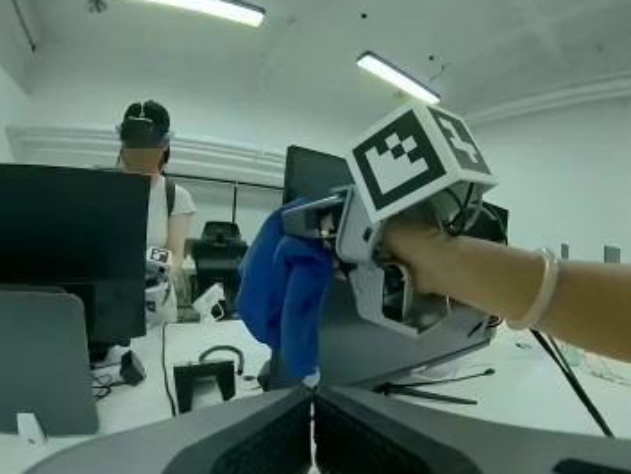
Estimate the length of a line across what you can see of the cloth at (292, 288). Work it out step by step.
Actual size ~ 9.2 cm
Edge pixels: (240, 280), (327, 294)
Size in the image = sqrt((327 - 240)**2 + (294 - 280)**2) = 88 px
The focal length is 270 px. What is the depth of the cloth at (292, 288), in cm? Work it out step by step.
Depth = focal length * actual size / size in the image = 270 * 9.2 / 88 = 28.2 cm
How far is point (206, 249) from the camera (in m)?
2.311
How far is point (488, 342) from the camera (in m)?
0.642
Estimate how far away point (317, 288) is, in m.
0.267
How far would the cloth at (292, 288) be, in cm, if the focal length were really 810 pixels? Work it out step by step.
Depth = focal length * actual size / size in the image = 810 * 9.2 / 88 = 84.7 cm
